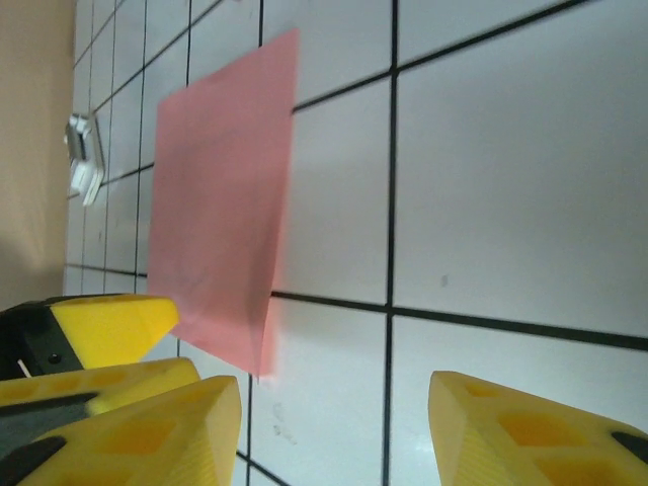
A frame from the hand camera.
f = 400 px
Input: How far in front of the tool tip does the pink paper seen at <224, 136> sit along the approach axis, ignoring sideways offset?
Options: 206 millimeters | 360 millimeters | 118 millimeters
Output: 206 millimeters
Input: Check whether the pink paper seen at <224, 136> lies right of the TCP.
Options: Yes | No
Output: No
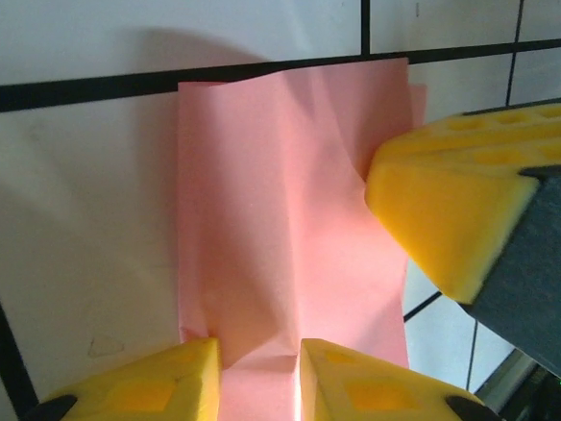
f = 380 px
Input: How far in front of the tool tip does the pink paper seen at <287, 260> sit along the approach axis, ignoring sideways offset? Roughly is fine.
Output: 14 millimeters.
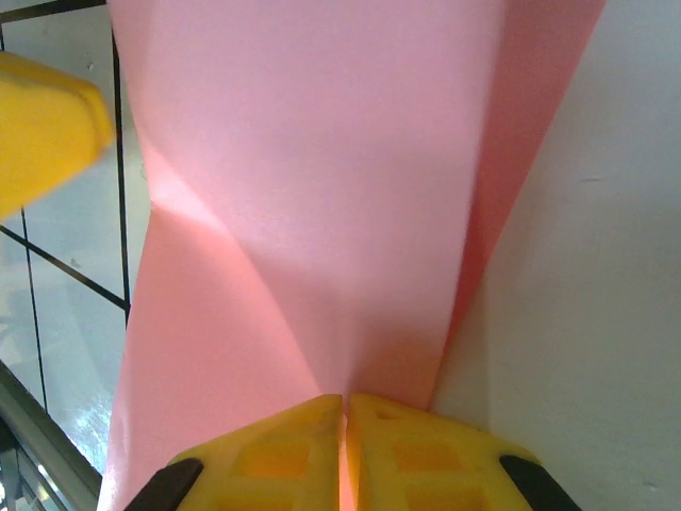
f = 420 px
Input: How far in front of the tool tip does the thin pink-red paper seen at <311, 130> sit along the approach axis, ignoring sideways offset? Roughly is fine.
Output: 22 millimeters.
